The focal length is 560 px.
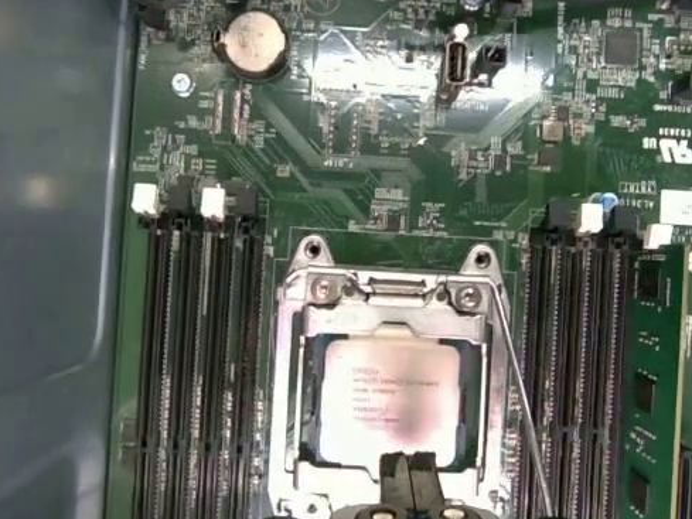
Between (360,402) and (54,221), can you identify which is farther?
(360,402)

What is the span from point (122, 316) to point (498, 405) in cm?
12.7

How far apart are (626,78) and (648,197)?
42 mm

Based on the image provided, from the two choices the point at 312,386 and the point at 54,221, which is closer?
the point at 54,221

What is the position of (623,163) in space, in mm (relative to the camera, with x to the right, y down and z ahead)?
(95, -33, 185)

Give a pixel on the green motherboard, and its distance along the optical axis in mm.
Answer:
(348,111), 188 mm

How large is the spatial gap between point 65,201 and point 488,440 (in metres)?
0.15

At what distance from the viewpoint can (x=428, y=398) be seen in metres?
0.18

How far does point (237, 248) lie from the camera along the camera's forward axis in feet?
0.61

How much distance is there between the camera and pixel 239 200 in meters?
0.17

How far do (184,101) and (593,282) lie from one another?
14.9 cm

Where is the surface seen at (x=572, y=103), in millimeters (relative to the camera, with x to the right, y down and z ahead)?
(77, -53, 185)

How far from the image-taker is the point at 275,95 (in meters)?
0.19

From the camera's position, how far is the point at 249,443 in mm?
187

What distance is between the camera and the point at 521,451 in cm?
18.4

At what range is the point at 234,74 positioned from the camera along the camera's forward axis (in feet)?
0.62

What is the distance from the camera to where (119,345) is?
18.8cm

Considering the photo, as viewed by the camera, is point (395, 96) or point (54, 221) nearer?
point (54, 221)
